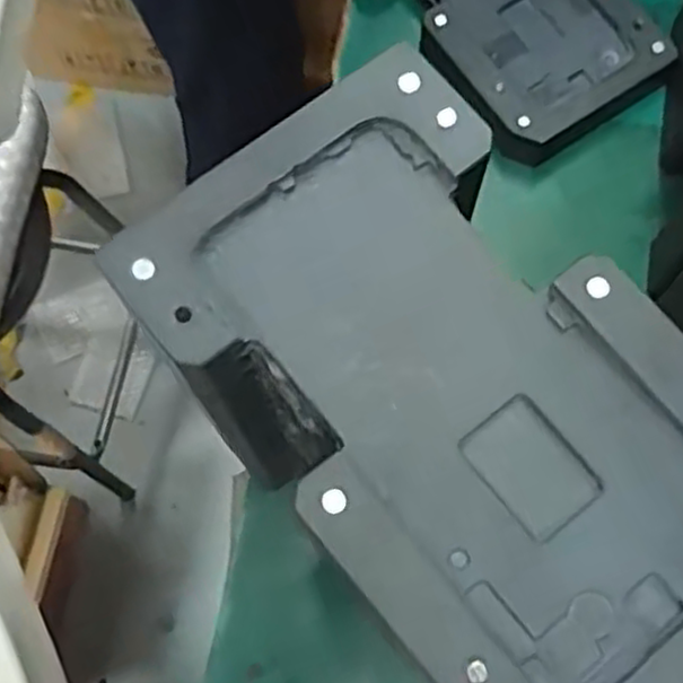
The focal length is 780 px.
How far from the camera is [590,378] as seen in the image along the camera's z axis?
0.692 feet

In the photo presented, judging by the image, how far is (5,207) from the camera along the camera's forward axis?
77.6 centimetres

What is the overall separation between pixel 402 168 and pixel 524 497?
101mm

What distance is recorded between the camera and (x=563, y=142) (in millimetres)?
449

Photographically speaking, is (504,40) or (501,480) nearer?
(501,480)

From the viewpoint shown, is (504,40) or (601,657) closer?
(601,657)

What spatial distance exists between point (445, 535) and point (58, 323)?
1.150 m

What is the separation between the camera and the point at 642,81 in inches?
18.04

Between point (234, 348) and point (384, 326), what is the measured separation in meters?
0.041

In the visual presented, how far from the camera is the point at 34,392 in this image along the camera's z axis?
1227 mm

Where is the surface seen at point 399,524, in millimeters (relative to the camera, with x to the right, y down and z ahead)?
(16, 48, 199)

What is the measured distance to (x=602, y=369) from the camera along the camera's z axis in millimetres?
211

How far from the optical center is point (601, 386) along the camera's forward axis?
0.687 ft

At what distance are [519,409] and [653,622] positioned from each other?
0.218ft

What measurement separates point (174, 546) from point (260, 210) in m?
1.016

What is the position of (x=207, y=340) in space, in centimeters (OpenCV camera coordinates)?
(-3.5, 0.1, 21.3)

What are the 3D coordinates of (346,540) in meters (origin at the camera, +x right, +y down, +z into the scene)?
(0.002, 0.051, 0.194)

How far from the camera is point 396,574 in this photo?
0.193 meters

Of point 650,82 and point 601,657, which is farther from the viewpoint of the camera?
point 650,82

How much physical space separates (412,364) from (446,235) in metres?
0.040

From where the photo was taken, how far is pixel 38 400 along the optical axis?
1.222 metres
